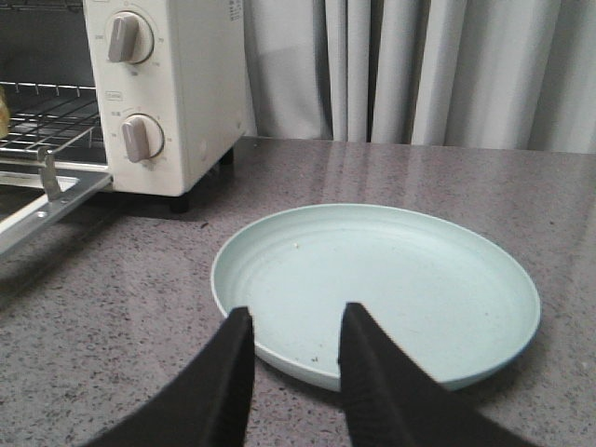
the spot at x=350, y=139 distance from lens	26.7 inches
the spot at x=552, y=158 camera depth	24.1 inches
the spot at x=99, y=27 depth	13.4 inches
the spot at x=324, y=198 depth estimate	18.4 inches
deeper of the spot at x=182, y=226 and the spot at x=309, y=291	the spot at x=182, y=226
